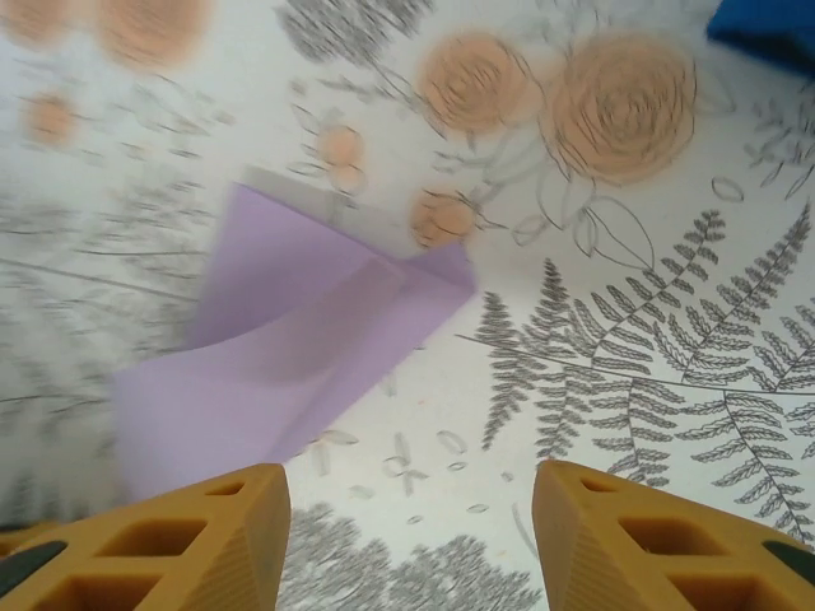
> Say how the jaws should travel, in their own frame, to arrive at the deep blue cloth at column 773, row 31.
3.0 inches to the right, 3.0 inches up and 1.9 inches forward
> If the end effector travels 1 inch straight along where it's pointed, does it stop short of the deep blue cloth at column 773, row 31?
Yes
